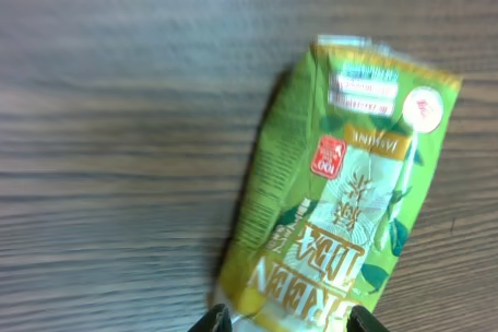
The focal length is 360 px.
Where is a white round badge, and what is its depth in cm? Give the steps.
Pixel: (423, 108)
Opposite edges: (423, 86), (423, 132)
Size in pixels = 132 - 86 = 46 px
True size: about 1.6 cm
Depth = focal length * true size / size in pixels = 360 * 1.6 / 46 = 12.5 cm
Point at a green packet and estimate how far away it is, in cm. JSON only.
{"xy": [350, 142], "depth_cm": 13.0}
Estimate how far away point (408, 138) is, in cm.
12.5
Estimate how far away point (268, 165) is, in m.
0.145
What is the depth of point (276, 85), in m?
0.163
